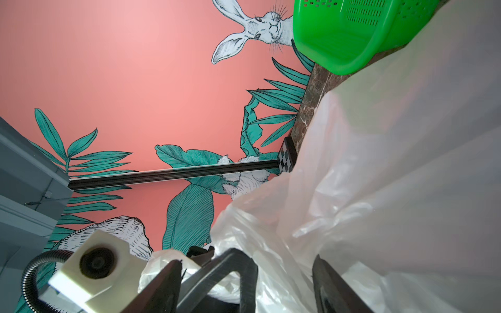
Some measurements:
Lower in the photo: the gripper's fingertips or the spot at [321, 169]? the gripper's fingertips
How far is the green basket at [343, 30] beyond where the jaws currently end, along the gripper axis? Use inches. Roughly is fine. 15
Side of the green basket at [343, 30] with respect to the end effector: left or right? right
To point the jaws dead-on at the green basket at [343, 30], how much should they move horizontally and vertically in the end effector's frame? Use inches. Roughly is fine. right by 8, then up by 6
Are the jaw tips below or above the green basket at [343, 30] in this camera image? below
